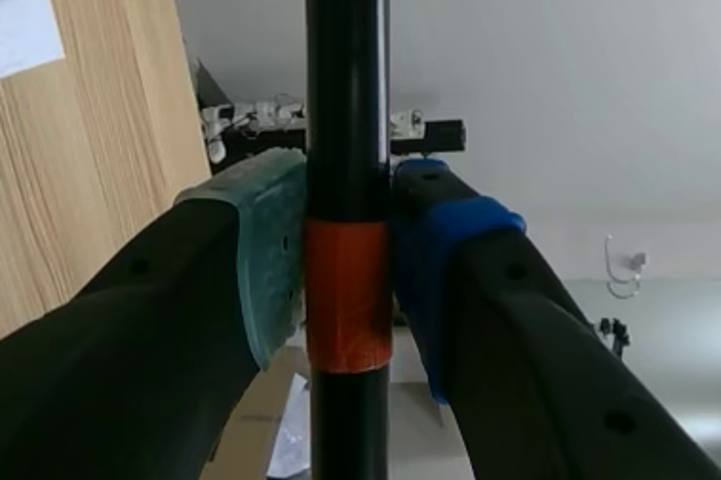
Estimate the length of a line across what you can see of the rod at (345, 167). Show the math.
Real span: about 1.2 cm
Edge pixels: (309, 167), (387, 167)
Span in the image = 387 - 309 = 78 px
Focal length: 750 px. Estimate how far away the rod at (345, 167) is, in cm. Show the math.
Depth = focal length * real span / span in the image = 750 * 1.2 / 78 = 11.5 cm
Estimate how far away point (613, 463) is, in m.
0.06
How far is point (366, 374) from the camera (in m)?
0.12
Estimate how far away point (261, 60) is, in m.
1.97
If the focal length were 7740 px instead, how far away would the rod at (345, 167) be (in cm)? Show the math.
Depth = focal length * real span / span in the image = 7740 * 1.2 / 78 = 119.1 cm
